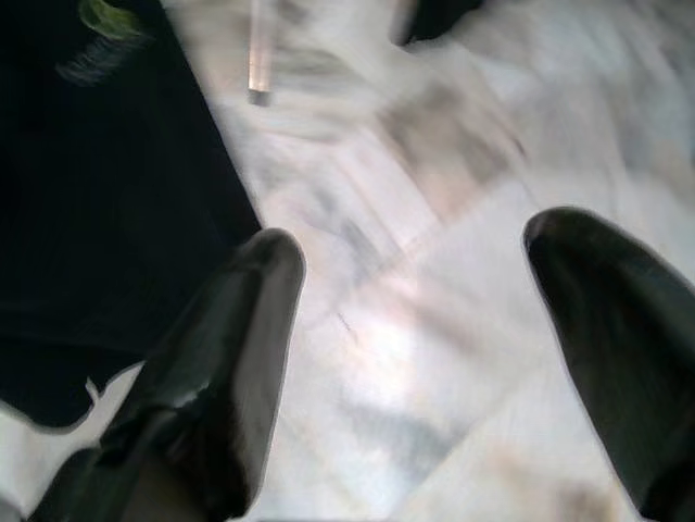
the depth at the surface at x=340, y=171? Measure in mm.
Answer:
986 mm.
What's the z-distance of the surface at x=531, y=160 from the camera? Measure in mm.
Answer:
1055 mm.
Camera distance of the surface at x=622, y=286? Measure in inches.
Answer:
2.7 in.
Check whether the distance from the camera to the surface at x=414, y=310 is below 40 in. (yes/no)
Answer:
Yes.
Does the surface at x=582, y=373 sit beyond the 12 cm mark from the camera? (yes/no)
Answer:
No.
